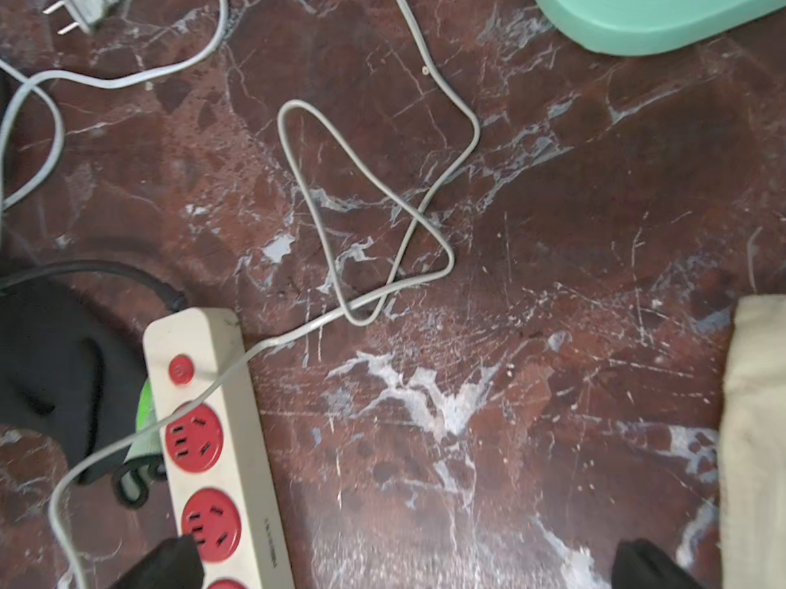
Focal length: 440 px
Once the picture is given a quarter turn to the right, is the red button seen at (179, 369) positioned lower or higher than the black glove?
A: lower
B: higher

A

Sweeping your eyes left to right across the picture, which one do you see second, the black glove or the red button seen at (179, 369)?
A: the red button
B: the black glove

A

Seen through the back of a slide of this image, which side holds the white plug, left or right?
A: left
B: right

B

